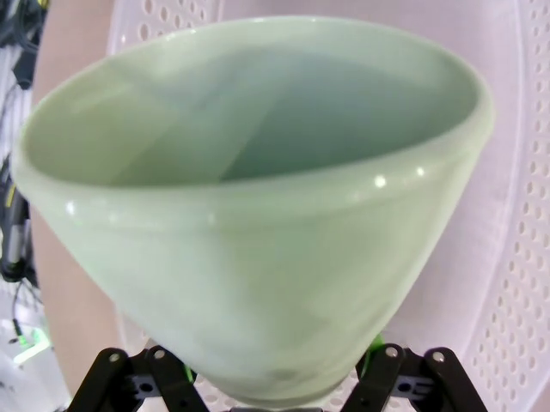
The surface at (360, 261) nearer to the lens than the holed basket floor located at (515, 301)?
Yes.
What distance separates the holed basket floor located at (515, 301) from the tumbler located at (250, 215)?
20.2cm.
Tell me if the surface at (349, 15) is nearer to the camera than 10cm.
No.
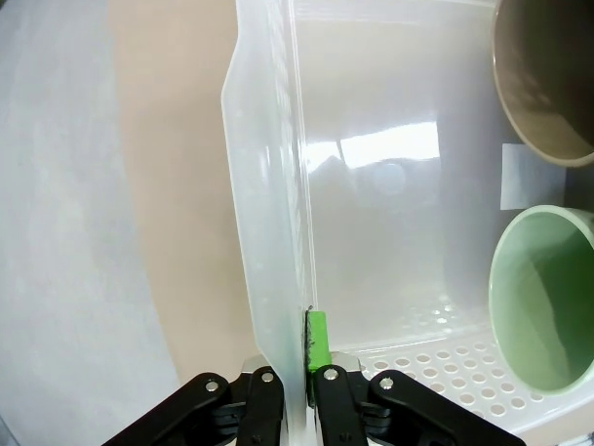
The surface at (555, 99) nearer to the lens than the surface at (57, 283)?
Yes.
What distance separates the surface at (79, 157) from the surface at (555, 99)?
141.1cm.
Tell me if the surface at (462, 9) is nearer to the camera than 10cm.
No.
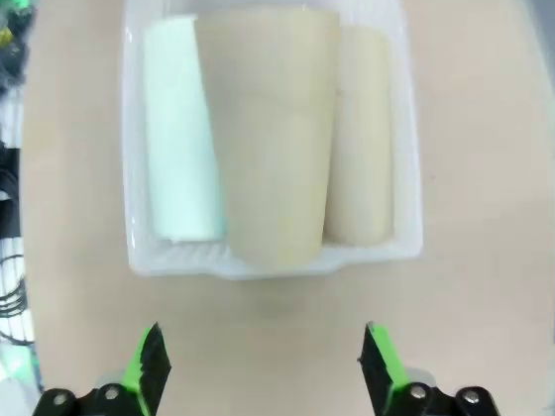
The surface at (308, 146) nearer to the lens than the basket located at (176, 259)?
Yes.
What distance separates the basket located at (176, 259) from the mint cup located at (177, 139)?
12.4cm.
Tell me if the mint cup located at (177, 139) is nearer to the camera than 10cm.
No.
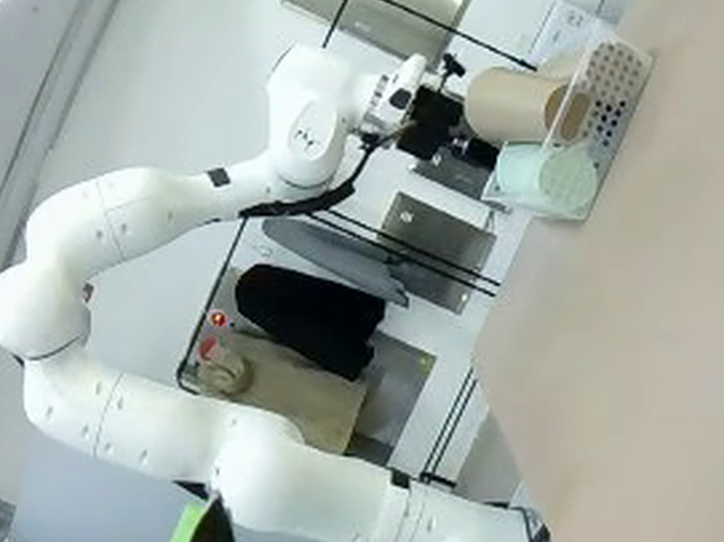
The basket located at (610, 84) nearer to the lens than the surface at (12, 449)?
Yes.
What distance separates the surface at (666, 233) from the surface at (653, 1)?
47.7cm.
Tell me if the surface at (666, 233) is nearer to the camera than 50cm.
No.
